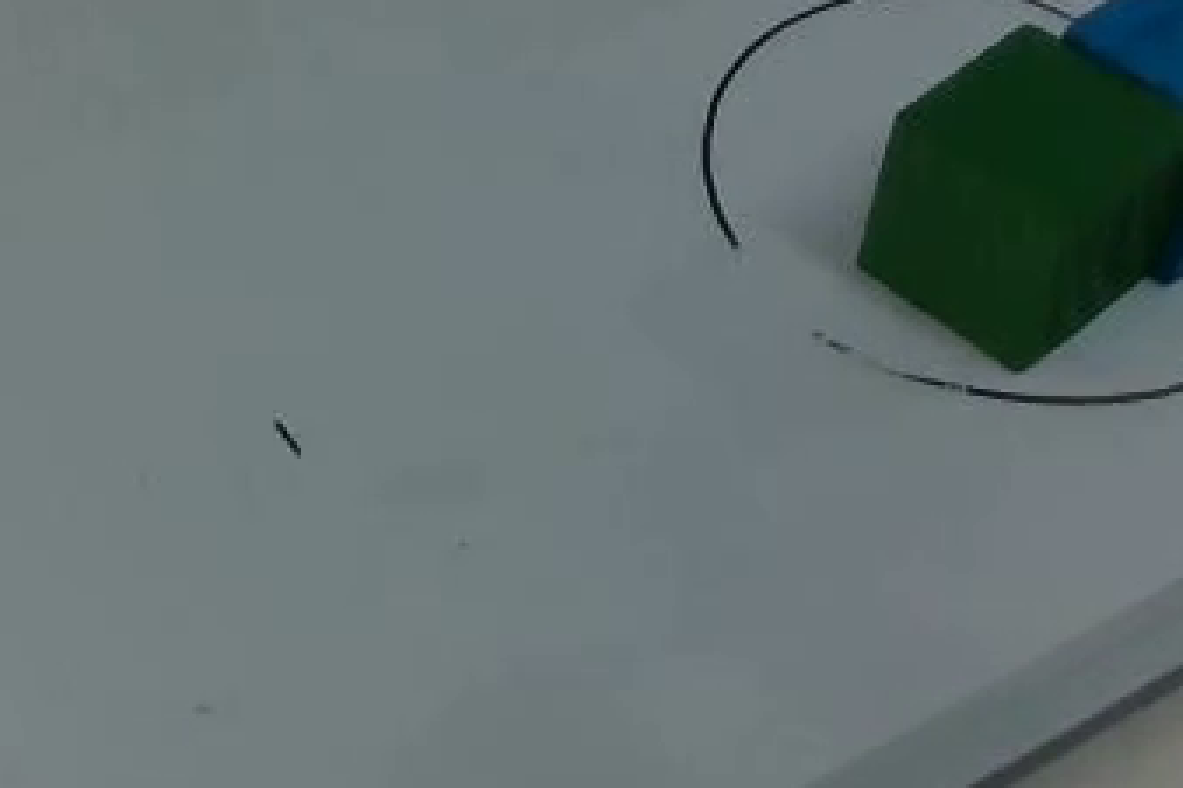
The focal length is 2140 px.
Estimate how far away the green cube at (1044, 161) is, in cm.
47.9
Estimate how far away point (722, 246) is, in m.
0.541
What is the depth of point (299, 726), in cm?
45.5
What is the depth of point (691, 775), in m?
0.444
